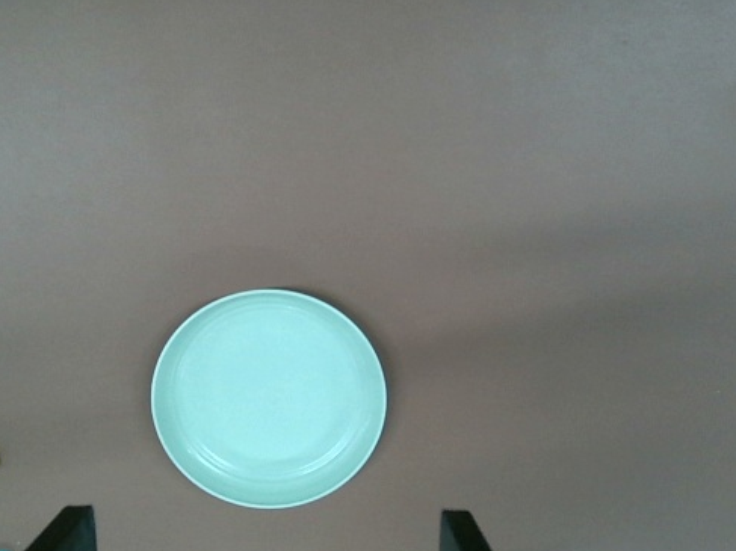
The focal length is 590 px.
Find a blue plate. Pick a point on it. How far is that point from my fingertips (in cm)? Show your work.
Where the fingertips would meet: pixel (273, 523), depth ~ 16.4 cm
Blue plate: pixel (269, 387), depth ~ 51.2 cm
Ahead = object depth - fingertip depth = 51.2 - 16.4 = 34.8 cm
Right of the fingertips ~ -2.6 cm
Down from the fingertips ~ 0.7 cm
Total distance = sqrt(ahead**2 + right**2 + down**2) = sqrt(34.8**2 + (-2.6)**2 + 0.7**2) = 34.9 cm
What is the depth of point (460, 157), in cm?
47.1
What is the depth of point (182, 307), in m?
0.50
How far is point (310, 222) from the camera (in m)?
0.48
